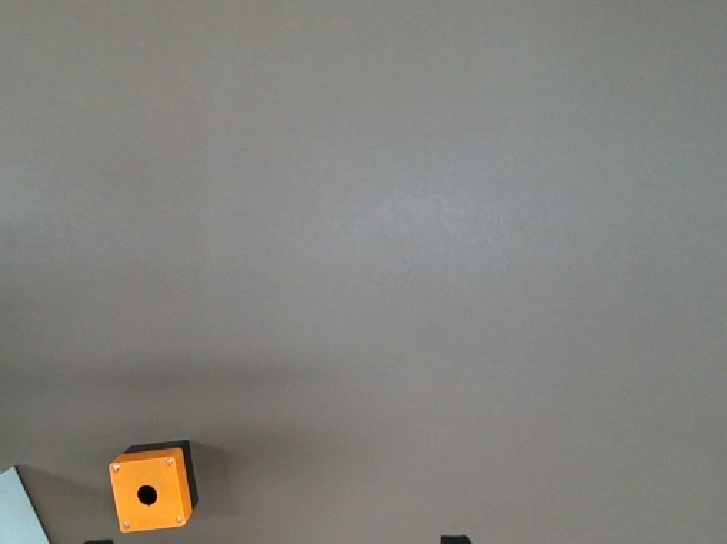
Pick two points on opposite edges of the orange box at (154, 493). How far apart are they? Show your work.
Real size ≈ 8.9 cm
Edge pixels: (147, 445), (160, 527)
Size in the image = sqrt((160 - 147)^2 + (527 - 445)^2) = 83 px
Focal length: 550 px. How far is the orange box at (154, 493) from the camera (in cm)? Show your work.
Distance from the camera = focal length * real size / size in the image = 550 * 8.9 / 83 = 59.0 cm
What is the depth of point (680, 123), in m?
0.586
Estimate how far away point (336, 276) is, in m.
0.617
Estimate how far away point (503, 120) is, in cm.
59.0
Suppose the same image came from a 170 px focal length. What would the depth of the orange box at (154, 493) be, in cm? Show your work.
Distance from the camera = focal length * real size / size in the image = 170 * 8.9 / 83 = 18.2 cm
